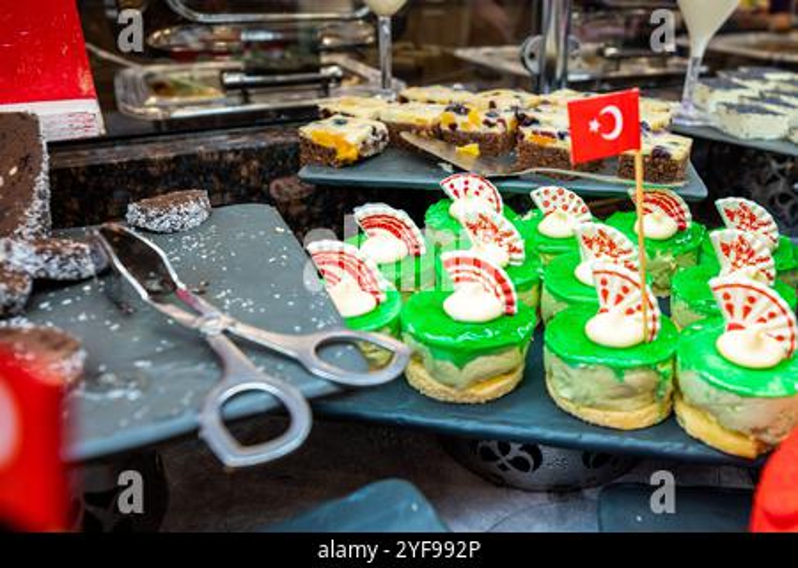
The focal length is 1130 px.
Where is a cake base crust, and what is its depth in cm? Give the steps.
Position in the image: (614, 416)
Edges: (555, 403), (664, 419)
Apparent size = √((664 - 555)² + (419 - 403)²) = 110 px
Physical size ≈ 5.5 cm
Depth = focal length · physical size / apparent size = 1130 · 5.5 / 110 = 56.5 cm
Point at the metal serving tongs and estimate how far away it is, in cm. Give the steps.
Position in the image: (236, 366)
Edges: (98, 238), (311, 419)
Apparent size = √((311 - 98)² + (419 - 238)²) = 280 px
Physical size ≈ 12.5 cm
Depth = focal length · physical size / apparent size = 1130 · 12.5 / 280 = 50.4 cm
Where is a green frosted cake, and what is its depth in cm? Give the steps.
Position in the image: (612, 355)
Edges: (610, 265), (614, 426)
Apparent size = √((614 - 610)² + (426 - 265)²) = 161 px
Physical size ≈ 8.1 cm
Depth = focal length · physical size / apparent size = 1130 · 8.1 / 161 = 56.9 cm
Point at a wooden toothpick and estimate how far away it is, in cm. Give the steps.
Position in the image: (641, 236)
Edges: (639, 149), (646, 341)
Apparent size = √((646 - 639)² + (341 - 149)²) = 192 px
Physical size ≈ 9.4 cm
Depth = focal length · physical size / apparent size = 1130 · 9.4 / 192 = 55.3 cm
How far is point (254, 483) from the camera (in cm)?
62.0
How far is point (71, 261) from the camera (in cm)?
55.2
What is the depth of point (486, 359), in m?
0.578
